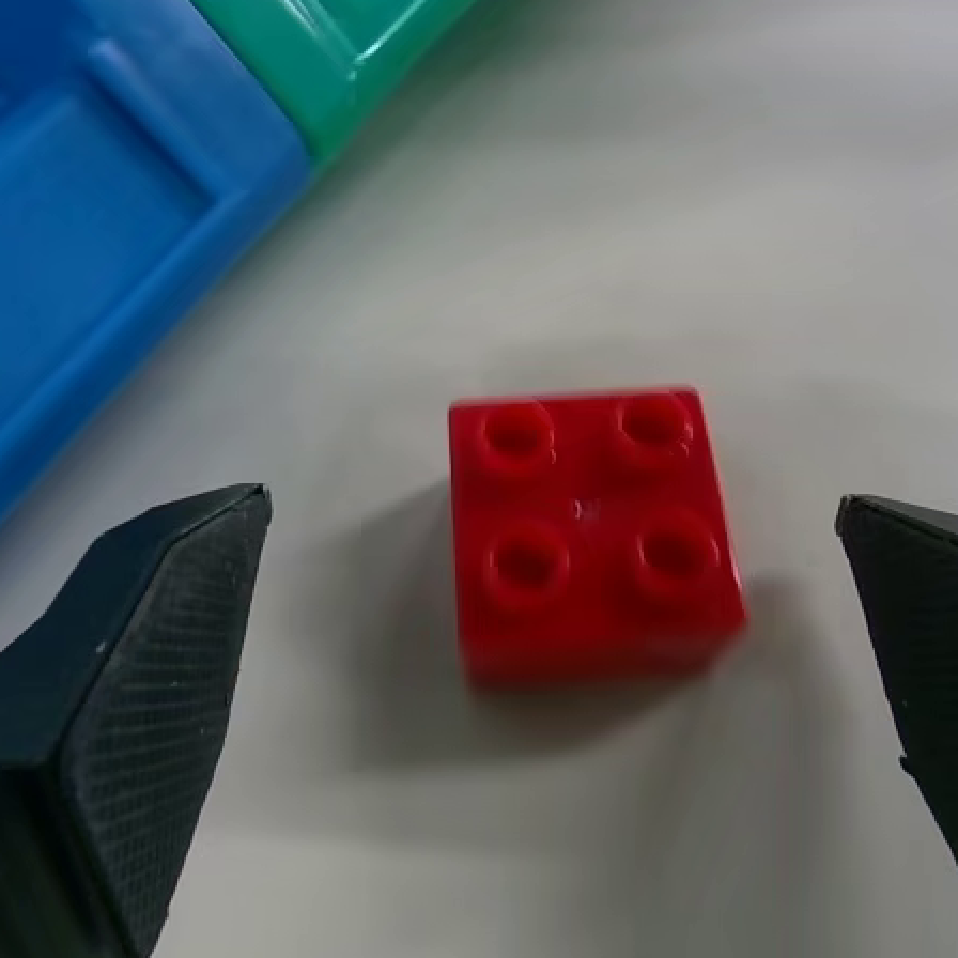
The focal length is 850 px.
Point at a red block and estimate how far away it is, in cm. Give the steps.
Location: (591, 533)
Edge pixels: (586, 394), (605, 678)
Apparent size = sqrt((605 - 586)**2 + (678 - 394)**2) = 285 px
True size ~ 3.6 cm
Distance from the camera = focal length * true size / apparent size = 850 * 3.6 / 285 = 10.7 cm
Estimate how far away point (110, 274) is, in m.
0.10
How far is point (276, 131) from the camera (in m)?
0.12
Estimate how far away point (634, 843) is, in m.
0.10
